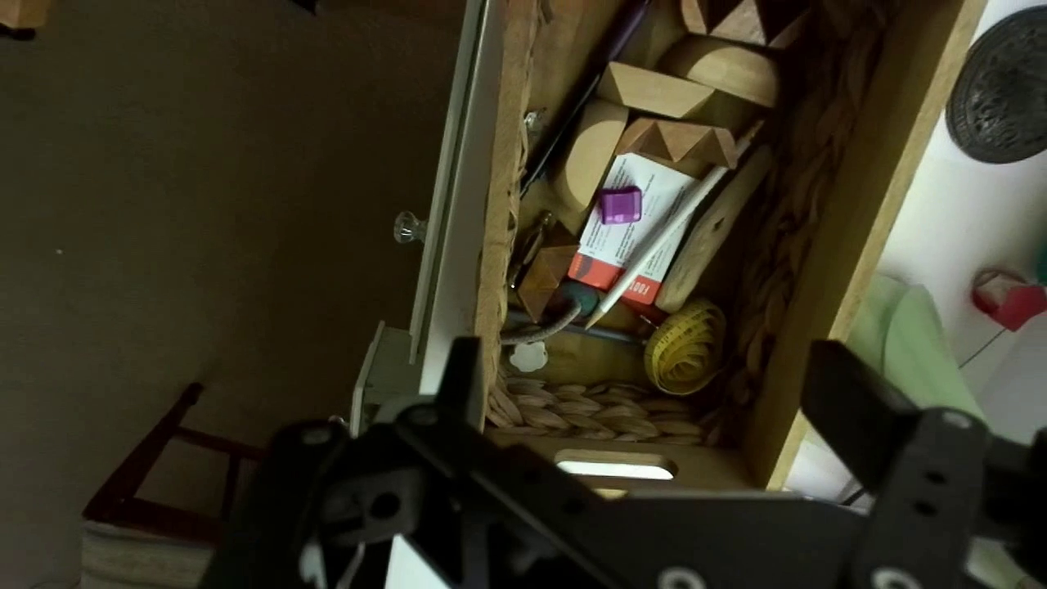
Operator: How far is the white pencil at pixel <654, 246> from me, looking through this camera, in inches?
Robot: 15.7in
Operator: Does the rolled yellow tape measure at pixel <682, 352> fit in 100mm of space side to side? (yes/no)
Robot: yes
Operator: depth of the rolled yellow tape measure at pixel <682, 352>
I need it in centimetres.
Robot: 42.0cm
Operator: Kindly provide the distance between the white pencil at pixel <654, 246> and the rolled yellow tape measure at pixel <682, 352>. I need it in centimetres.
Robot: 7.9cm
